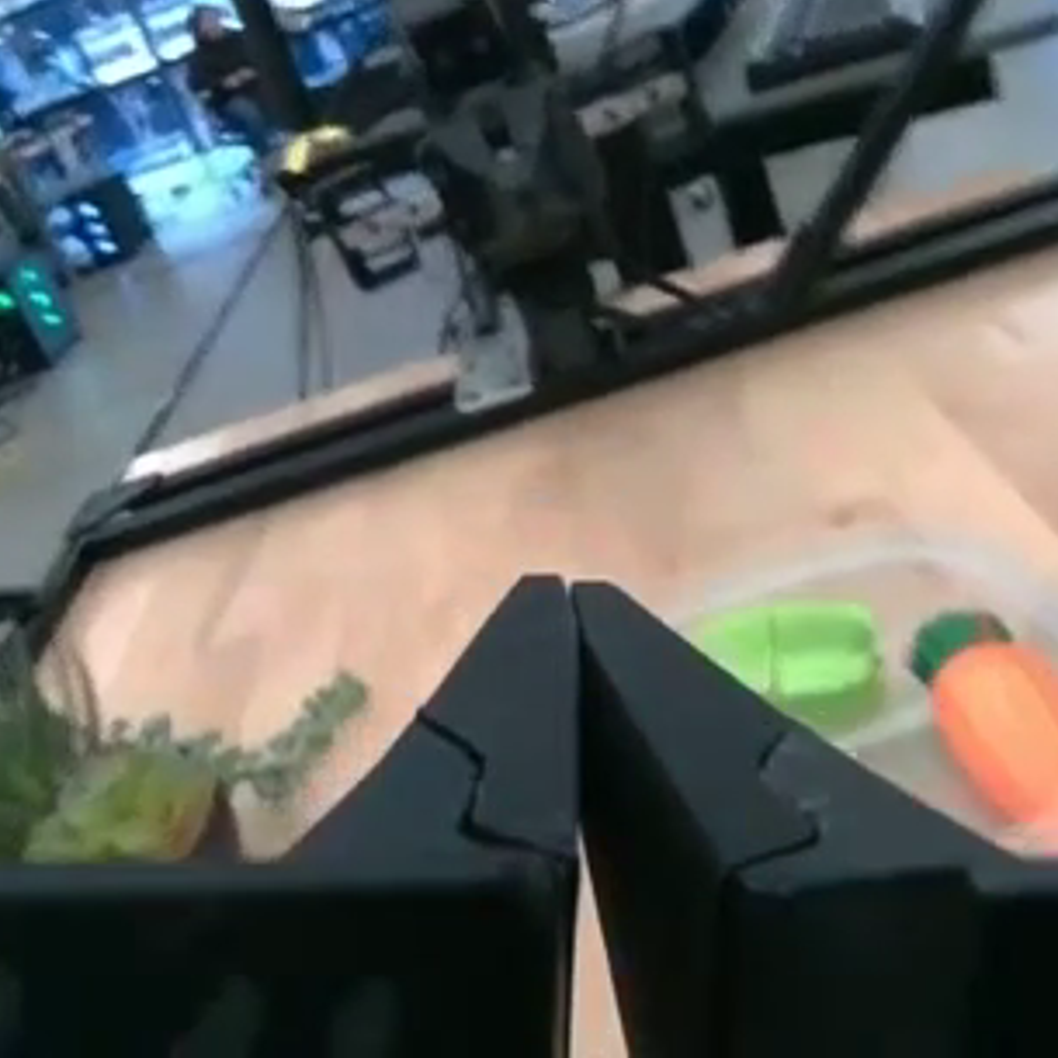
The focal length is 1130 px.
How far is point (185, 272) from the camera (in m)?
5.265
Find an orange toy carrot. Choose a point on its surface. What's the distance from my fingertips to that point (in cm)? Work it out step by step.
Where the fingertips would meet: pixel (581, 641), depth ≈ 11.0 cm
Orange toy carrot: pixel (1018, 730), depth ≈ 33.8 cm
Ahead = object depth - fingertip depth = 33.8 - 11.0 = 22.8 cm
Right of the fingertips ≈ 15.3 cm
Down from the fingertips ≈ 6.7 cm
Total distance = sqrt(ahead^2 + right^2 + down^2) = sqrt(22.8^2 + 15.3^2 + 6.7^2) = 28.3 cm
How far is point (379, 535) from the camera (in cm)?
67.8
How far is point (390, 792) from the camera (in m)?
0.066
